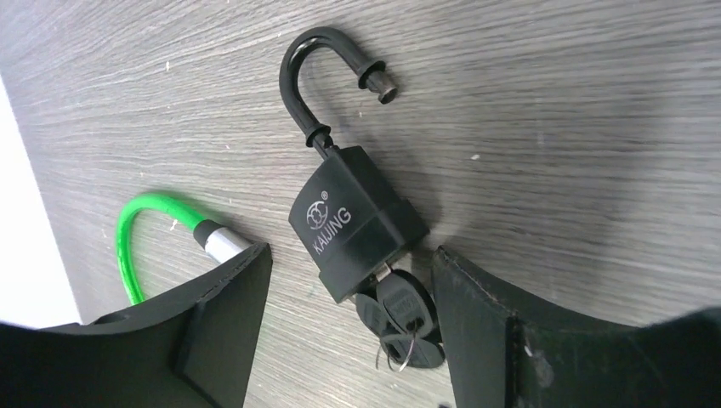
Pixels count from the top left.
The way the key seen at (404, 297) must go, vertically in the frame, to land at the lock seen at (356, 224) is up.
To align with the gripper, the key must be shifted in the image frame to the left.
